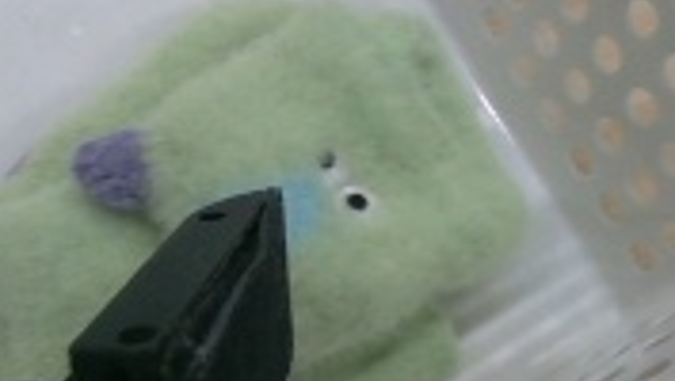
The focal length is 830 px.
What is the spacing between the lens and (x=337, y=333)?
16.6 cm

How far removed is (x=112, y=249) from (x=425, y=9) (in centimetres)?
12.8

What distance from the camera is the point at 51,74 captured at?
221mm

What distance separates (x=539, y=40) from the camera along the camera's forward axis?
8.31 inches

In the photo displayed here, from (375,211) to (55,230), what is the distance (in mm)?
62

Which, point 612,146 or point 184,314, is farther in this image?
point 612,146

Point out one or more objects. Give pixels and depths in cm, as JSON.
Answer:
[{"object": "toy", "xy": [299, 108], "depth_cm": 17.4}]

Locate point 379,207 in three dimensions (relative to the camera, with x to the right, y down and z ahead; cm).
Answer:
(1.0, 0.4, 18.0)

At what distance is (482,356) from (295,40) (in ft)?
0.310

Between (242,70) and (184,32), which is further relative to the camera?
(184,32)

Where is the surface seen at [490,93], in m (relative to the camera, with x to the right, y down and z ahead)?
(0.045, -0.028, 0.239)

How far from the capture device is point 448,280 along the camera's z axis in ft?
0.584

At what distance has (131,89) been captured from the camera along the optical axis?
0.652 feet

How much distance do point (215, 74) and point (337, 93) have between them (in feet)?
0.082

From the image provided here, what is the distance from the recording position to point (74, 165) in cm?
16.6

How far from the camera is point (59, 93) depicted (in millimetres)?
220

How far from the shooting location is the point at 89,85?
0.221m
